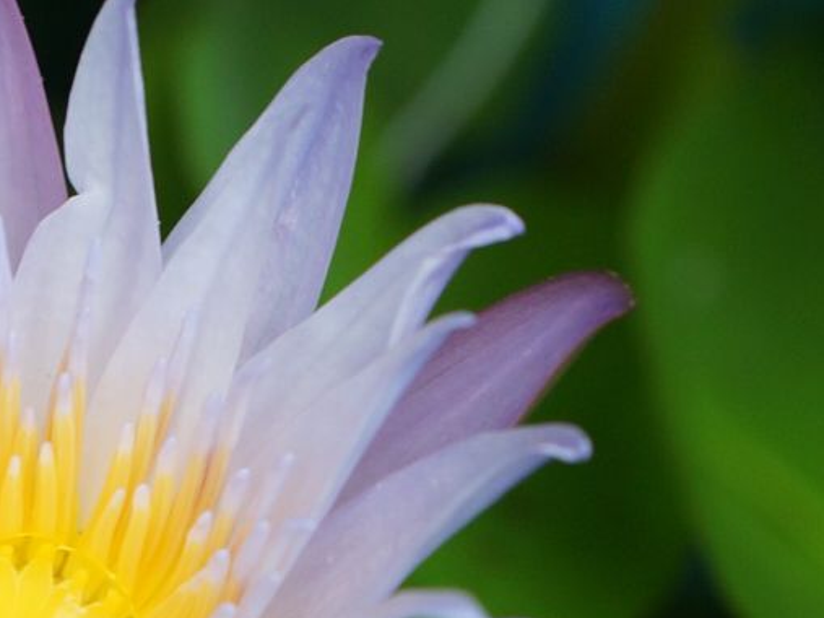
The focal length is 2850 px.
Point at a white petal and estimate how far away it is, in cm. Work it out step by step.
Pixel: (246, 246)
Opposite edges: (86, 496), (376, 44)
Size in the image = sqrt((376 - 86)**2 + (496 - 44)**2) = 537 px
Real size ~ 4.3 cm
Depth = focal length * real size / size in the image = 2850 * 4.3 / 537 = 22.8 cm
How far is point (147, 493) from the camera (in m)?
0.231
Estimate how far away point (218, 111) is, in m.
0.334
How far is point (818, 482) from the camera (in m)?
0.359
